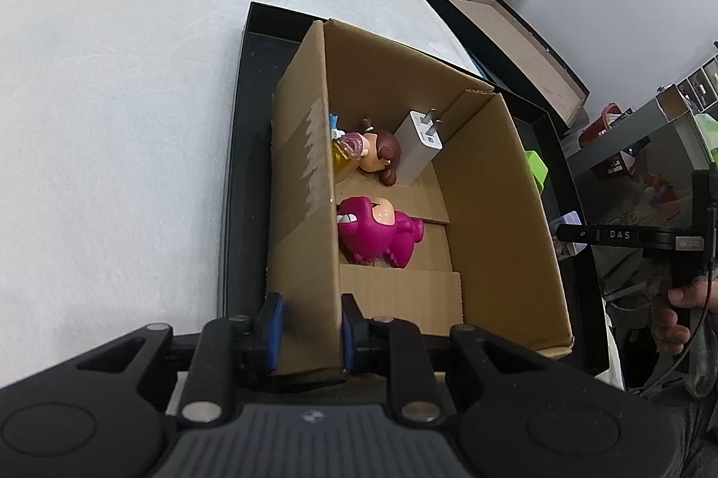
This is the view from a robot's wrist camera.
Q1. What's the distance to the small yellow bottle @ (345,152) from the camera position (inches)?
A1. 10

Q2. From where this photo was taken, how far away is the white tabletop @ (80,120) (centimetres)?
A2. 22

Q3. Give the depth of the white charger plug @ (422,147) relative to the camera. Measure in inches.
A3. 10

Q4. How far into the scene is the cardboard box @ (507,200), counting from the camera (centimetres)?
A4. 23

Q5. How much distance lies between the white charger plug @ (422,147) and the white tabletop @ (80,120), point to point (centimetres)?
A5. 25

